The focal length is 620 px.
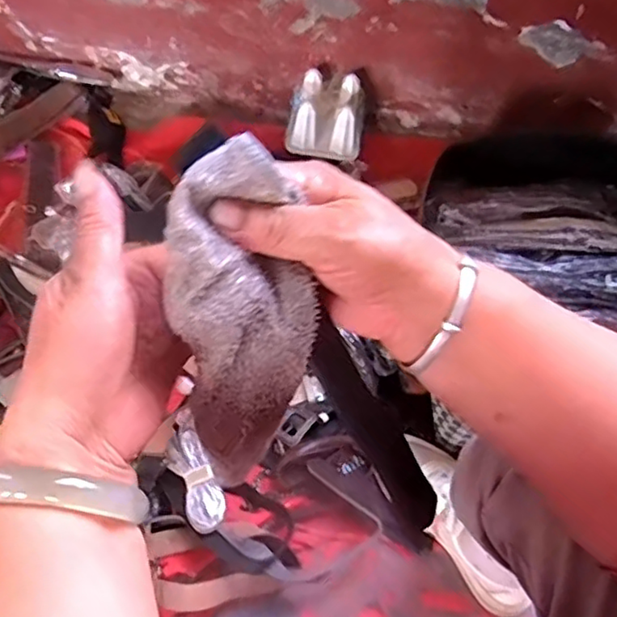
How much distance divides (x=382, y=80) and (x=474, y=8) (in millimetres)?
188

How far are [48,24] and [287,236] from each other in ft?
3.20

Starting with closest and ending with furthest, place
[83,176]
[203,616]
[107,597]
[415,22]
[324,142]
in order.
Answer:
[107,597], [83,176], [203,616], [415,22], [324,142]

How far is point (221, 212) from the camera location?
0.26 meters

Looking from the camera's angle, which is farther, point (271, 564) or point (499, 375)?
point (271, 564)

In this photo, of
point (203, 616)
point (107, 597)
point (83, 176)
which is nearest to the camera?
point (107, 597)

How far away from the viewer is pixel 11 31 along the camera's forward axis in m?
1.04

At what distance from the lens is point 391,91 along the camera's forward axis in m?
1.06

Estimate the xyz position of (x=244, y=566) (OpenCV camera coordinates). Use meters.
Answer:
(-0.073, 0.290, 0.704)

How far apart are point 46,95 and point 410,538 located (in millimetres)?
905

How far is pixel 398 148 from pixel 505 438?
3.024ft

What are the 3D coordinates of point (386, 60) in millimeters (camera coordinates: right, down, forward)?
(127, -406, 1009)

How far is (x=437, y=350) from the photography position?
299 millimetres

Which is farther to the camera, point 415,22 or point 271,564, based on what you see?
point 415,22

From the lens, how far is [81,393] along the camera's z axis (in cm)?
24.5

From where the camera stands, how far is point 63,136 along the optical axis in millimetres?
1053

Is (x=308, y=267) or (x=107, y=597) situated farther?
(x=308, y=267)

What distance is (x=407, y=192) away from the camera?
3.403 ft

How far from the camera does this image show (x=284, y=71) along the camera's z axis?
3.446 feet

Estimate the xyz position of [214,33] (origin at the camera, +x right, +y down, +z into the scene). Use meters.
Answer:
(-0.154, -0.450, 0.997)

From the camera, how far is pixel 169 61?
3.459 ft

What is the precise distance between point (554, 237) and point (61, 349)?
31.09 inches

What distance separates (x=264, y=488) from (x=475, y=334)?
564mm
